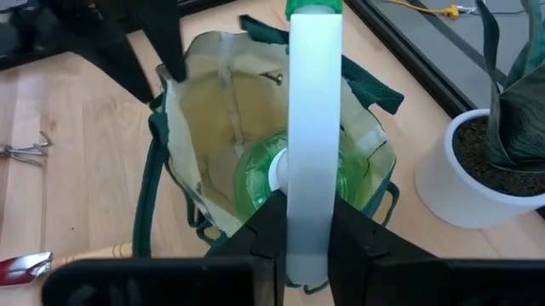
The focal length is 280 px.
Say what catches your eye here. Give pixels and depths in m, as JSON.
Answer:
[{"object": "green spray bottle", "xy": [300, 173], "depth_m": 0.080}]

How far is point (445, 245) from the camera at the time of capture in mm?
265

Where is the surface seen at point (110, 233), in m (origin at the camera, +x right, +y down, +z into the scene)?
(-0.176, 0.084, 0.295)

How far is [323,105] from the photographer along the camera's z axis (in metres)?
0.08

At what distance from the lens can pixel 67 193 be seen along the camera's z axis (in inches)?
12.69

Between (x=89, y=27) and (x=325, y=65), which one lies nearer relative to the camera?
(x=325, y=65)

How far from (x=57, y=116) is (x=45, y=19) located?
0.25 m

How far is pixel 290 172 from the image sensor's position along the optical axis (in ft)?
0.27

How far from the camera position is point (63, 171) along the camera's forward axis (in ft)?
1.11

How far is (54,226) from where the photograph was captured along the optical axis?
0.993 ft

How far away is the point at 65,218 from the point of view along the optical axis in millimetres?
307

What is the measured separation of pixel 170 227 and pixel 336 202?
0.25 m

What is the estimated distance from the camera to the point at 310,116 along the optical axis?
0.258 ft

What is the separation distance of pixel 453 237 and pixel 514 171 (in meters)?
0.09

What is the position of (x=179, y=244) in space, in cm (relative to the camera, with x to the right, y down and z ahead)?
(-9.8, 9.2, 28.4)

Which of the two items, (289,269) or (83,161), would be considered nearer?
(289,269)

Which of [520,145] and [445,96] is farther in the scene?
[445,96]

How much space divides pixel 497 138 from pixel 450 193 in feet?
0.22
